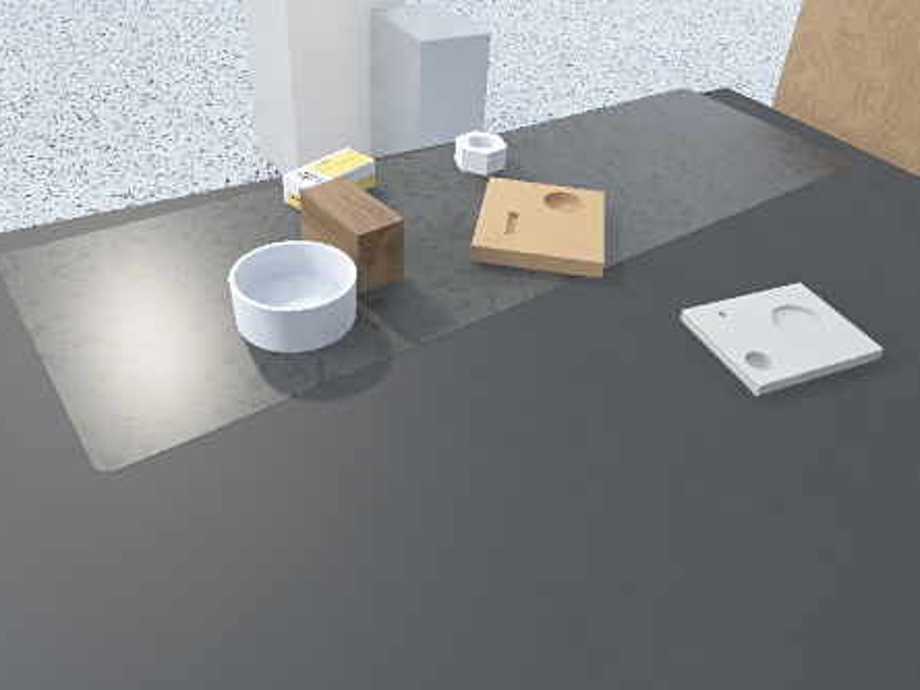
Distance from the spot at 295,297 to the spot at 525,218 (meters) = 0.181
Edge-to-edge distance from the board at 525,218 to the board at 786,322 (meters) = 0.063
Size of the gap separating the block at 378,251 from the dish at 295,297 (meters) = 0.006
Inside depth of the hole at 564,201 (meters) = 0.008
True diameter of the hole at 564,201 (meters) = 0.032
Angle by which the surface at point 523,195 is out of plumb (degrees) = 90
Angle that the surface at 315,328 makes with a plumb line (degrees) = 2
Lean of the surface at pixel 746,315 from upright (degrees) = 90
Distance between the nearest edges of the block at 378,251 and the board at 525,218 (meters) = 0.051
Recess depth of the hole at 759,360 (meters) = 0.006
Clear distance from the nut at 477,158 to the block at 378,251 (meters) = 0.135
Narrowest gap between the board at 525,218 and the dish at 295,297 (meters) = 0.092
